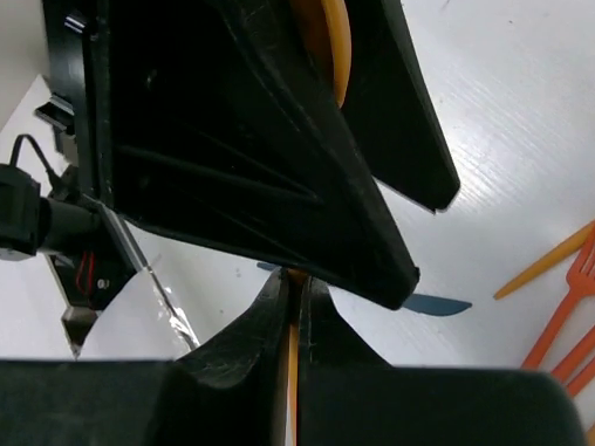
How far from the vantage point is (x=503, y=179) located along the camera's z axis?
0.322 m

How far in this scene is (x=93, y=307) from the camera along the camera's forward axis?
52.8cm

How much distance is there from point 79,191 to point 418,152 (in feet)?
1.744

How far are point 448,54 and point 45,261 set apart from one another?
0.546 m

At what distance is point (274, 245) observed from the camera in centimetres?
12.0

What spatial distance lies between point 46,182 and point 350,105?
0.609m

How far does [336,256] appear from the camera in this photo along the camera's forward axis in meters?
0.115

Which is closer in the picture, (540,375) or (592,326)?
(540,375)

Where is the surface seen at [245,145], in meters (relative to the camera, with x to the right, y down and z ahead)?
(-0.012, -0.018, 0.105)

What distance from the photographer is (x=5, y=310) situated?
63.9cm

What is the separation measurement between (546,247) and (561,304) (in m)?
0.039

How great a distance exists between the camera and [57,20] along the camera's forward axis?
0.093 meters

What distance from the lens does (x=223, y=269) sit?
0.447m

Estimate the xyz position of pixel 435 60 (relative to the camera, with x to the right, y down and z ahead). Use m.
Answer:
(0.112, -0.132, 0.366)

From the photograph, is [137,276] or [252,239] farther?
[137,276]

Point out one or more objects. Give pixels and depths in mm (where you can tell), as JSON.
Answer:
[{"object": "orange fork", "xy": [582, 282], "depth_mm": 280}, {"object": "orange spoon", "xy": [292, 365]}]

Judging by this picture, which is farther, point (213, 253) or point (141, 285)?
point (141, 285)

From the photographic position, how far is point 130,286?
505 mm
